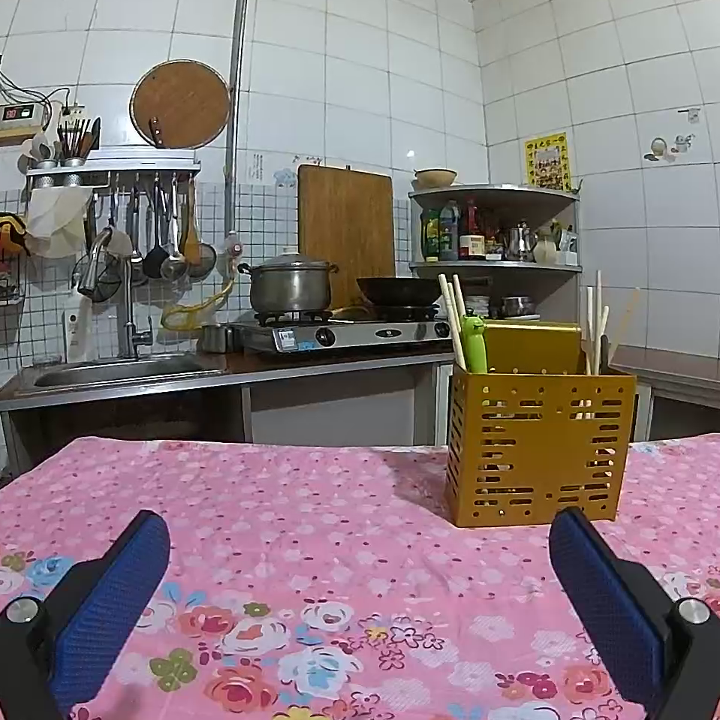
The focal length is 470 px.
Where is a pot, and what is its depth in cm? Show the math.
Position in the image: (291, 286)
Edges: (250, 289), (330, 281)
Size in the image = √((330 - 250)² + (289 - 281)²) = 80 px
Physical size ≈ 23.8 cm
Depth = focal length × physical size / size in the image = 470 × 23.8 / 80 = 139.8 cm
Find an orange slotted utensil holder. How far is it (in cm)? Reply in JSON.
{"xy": [539, 447], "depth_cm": 35.2}
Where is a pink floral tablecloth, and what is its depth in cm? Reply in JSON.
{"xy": [282, 582], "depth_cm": 28.5}
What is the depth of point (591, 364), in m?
0.396
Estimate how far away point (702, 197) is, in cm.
127.3
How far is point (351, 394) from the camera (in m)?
1.309
